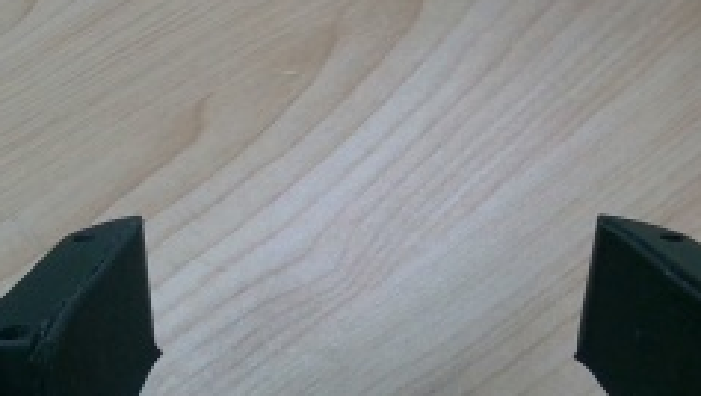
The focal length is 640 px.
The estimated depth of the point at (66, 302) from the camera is 3.0 inches.
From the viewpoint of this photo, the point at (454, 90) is 7.5 inches away.
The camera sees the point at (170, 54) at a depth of 8.3 inches.
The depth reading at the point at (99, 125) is 7.6 inches.
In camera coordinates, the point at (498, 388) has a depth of 5.4 inches.
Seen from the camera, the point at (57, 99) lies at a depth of 8.0 inches.
